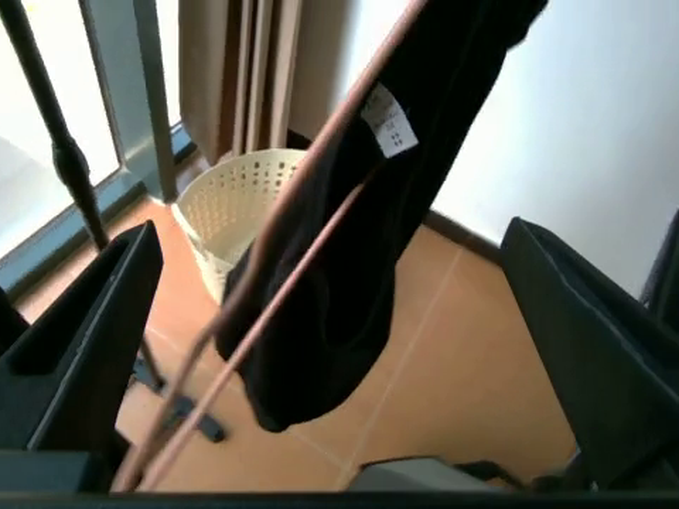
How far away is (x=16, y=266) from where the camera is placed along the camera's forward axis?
119.8cm

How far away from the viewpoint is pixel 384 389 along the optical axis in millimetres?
1257

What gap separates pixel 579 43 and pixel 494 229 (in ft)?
1.97

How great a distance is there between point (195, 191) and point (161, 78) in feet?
0.98

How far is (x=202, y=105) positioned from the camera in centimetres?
132.8

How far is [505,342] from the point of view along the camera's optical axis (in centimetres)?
139.6

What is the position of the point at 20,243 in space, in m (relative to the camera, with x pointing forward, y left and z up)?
(1.225, 0.913, 0.031)

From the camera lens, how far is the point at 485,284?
4.945 feet

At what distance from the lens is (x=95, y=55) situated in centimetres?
108.2

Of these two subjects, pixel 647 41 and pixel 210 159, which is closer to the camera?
pixel 647 41

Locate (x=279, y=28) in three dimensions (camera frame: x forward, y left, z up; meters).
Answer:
(1.145, 0.155, 0.573)

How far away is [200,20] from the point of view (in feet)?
3.64

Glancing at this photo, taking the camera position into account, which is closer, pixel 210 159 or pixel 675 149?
pixel 675 149

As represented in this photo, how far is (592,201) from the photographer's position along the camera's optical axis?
1.27 m

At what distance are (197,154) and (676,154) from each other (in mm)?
1366

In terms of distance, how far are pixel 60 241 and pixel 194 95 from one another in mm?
583

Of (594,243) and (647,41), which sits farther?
(594,243)

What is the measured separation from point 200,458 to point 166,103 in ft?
3.04

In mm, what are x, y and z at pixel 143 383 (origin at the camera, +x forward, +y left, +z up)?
(1136, 506, -333)

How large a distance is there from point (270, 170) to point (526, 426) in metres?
0.98

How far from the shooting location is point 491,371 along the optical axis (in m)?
1.34
